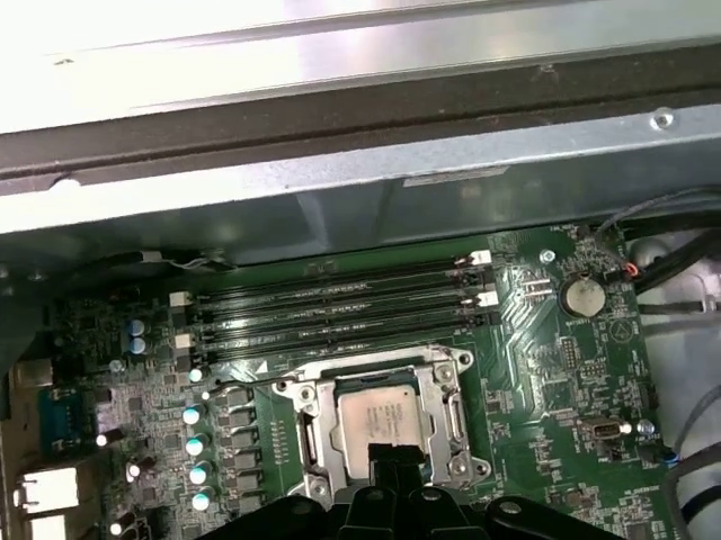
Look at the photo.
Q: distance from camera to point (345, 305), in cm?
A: 22.9 cm.
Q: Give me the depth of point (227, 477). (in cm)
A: 22.2 cm.
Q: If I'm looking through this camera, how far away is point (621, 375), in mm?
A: 230 mm.
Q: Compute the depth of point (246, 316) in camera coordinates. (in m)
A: 0.227 m.
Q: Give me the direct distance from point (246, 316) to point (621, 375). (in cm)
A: 19.7 cm.
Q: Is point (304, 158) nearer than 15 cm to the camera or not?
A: Yes.
